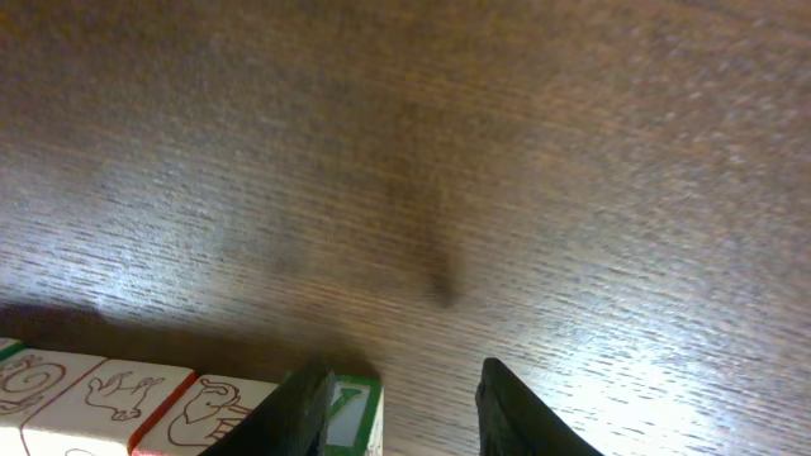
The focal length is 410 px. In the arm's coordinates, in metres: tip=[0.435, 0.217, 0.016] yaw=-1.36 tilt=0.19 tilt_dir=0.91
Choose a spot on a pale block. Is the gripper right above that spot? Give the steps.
Pale block: at (96, 422)
Going straight down, the gripper lands at: (411, 328)
Offset right in the image ≈ -0.080 m
Offset up in the image ≈ -0.020 m
Image right, in the arm's axes = (cos(yaw), sin(yaw)) = (cos(-1.36), sin(-1.36)) = (0.209, -0.978)
Image up, in the arm's axes = (-sin(yaw), cos(yaw)) = (0.978, 0.209)
Move = offset right · image right + offset up · image up = -0.080 · (0.209, -0.978) + (-0.020) · (0.978, 0.209) = (-0.036, 0.074) m
New position = tip + move = (0.435, 0.217) + (-0.036, 0.074) = (0.399, 0.291) m
Length of the move = √((-0.036)² + 0.074²) = 0.082 m
Lined up (within 0.02 m)? 0.082 ≥ 0.02, so no
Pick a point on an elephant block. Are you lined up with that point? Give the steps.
Elephant block: at (41, 373)
Going straight down, the gripper lands at: (411, 328)
Offset right in the image ≈ -0.112 m
Offset up in the image ≈ -0.018 m
Image right, in the arm's axes = (cos(yaw), sin(yaw)) = (cos(-1.36), sin(-1.36)) = (0.209, -0.978)
Image up, in the arm's axes = (-sin(yaw), cos(yaw)) = (0.978, 0.209)
Move = offset right · image right + offset up · image up = -0.112 · (0.209, -0.978) + (-0.018) · (0.978, 0.209) = (-0.041, 0.106) m
New position = tip + move = (0.435, 0.217) + (-0.041, 0.106) = (0.394, 0.323) m
Length of the move = √((-0.041)² + 0.106²) = 0.114 m
Lined up (within 0.02 m)? 0.114 ≥ 0.02, so no
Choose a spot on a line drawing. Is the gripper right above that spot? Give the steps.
Line drawing: at (114, 397)
Going straight down, the gripper lands at: (411, 328)
Offset right in the image ≈ -0.083 m
Offset up in the image ≈ -0.019 m
Image right, in the arm's axes = (cos(yaw), sin(yaw)) = (cos(-1.36), sin(-1.36)) = (0.209, -0.978)
Image up, in the arm's axes = (-sin(yaw), cos(yaw)) = (0.978, 0.209)
Move = offset right · image right + offset up · image up = -0.083 · (0.209, -0.978) + (-0.019) · (0.978, 0.209) = (-0.036, 0.077) m
New position = tip + move = (0.435, 0.217) + (-0.036, 0.077) = (0.399, 0.294) m
Length of the move = √((-0.036)² + 0.077²) = 0.085 m
Lined up (within 0.02 m)? 0.085 ≥ 0.02, so no
